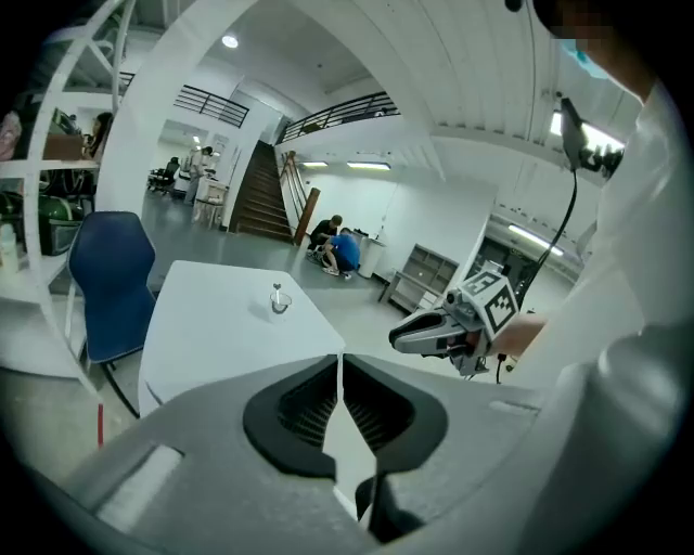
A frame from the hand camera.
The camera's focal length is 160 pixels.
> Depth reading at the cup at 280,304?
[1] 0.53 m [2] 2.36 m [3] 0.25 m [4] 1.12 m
[1] 0.53 m
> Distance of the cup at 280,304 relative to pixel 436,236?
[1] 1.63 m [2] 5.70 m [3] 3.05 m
[3] 3.05 m
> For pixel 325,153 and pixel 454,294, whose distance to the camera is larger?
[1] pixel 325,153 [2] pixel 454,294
[1] pixel 325,153
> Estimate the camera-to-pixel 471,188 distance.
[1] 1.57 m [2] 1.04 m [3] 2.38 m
[3] 2.38 m
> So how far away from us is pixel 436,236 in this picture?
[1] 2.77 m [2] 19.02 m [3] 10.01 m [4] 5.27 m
[1] 2.77 m
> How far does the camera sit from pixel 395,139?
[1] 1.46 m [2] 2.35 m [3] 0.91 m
[2] 2.35 m
